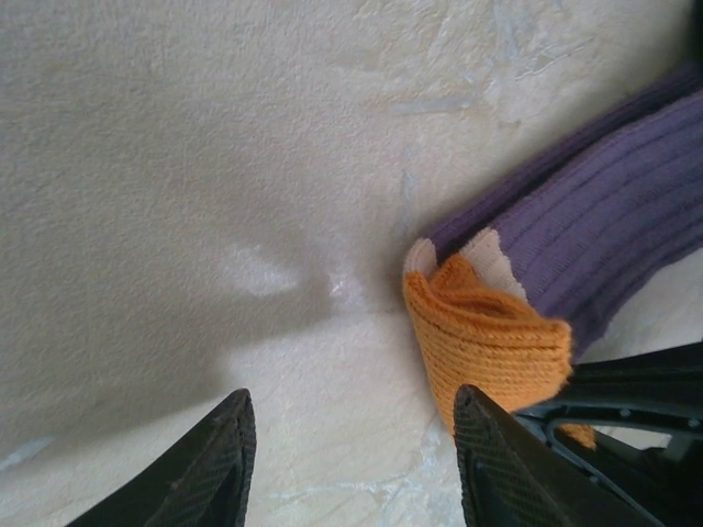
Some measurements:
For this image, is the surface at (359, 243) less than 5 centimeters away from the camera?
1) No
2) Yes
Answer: 1
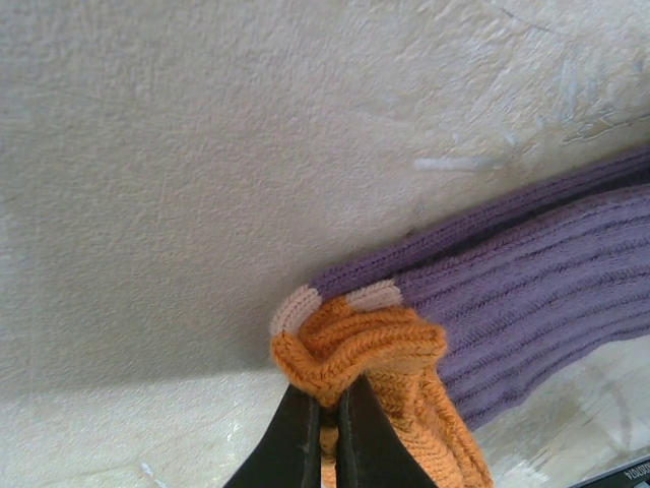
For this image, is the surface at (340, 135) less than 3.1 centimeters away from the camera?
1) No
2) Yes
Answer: 1
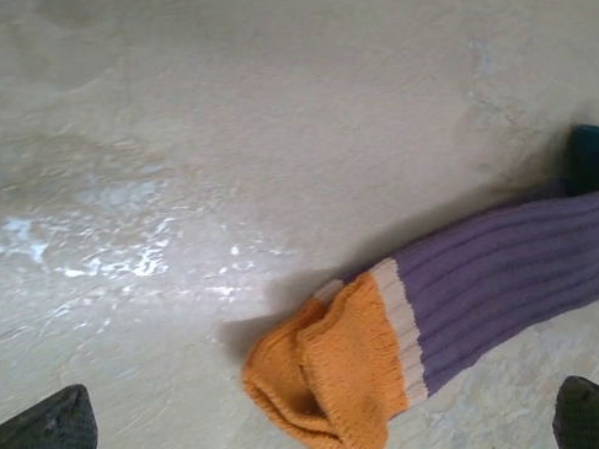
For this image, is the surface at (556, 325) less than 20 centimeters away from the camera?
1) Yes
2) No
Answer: 2
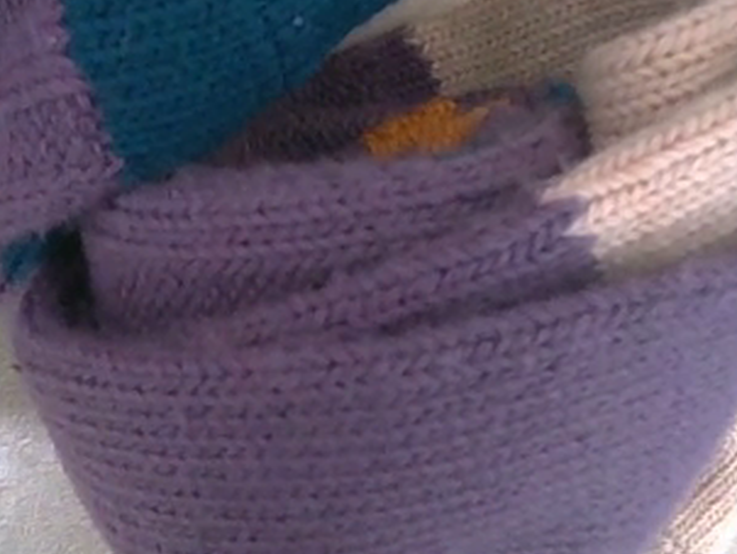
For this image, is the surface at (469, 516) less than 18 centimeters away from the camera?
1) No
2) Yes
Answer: 2
